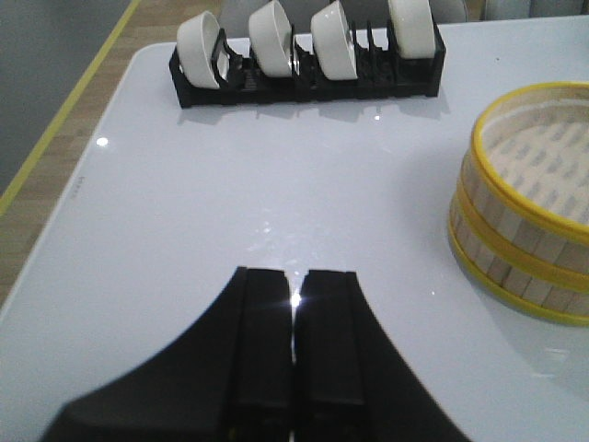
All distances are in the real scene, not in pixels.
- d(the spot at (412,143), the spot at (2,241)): 62.6 inches
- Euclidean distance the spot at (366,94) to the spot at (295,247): 11.9 inches
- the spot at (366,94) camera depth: 27.3 inches
